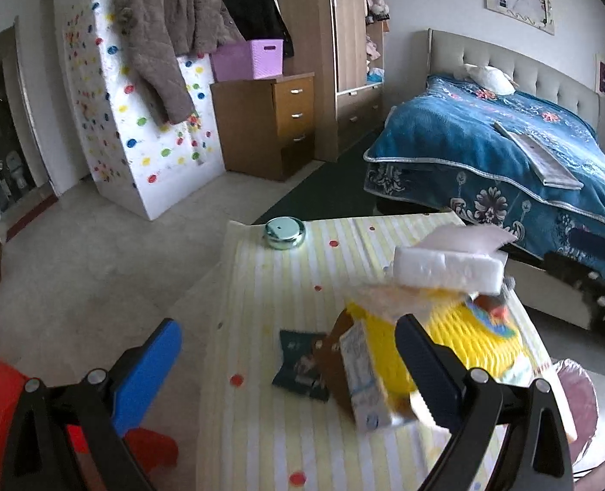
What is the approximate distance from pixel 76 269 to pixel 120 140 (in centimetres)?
71.0

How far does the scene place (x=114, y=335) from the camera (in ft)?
2.49

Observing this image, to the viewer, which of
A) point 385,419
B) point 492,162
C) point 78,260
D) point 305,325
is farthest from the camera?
point 78,260

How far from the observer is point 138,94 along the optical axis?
36.70 inches

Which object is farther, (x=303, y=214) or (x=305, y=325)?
(x=303, y=214)

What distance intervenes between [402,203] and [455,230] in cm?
50.5

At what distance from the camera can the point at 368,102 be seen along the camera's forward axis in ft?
6.16

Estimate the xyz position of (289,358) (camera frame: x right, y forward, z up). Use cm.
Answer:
(-1.3, 26.7, -12.1)

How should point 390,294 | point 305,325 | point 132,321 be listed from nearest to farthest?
1. point 390,294
2. point 305,325
3. point 132,321

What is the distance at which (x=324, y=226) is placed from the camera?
1.548 ft

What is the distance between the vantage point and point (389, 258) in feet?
1.33

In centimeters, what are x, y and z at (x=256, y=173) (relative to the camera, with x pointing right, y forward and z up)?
(-27.2, 154.6, 43.3)

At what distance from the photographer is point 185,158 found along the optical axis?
1.33 meters

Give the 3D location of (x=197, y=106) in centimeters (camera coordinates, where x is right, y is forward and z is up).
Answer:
(-58.3, 126.9, 79.0)

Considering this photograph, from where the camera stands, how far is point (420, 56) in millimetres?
1805

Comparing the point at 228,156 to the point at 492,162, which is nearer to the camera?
the point at 492,162

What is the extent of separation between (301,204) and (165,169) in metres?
0.75

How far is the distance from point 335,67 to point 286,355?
5.063 feet

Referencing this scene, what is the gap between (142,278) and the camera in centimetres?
98.3

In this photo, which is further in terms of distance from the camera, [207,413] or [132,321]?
[132,321]

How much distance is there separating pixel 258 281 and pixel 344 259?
0.14 metres

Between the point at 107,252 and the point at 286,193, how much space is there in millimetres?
1018

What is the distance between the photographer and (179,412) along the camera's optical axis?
0.59 meters
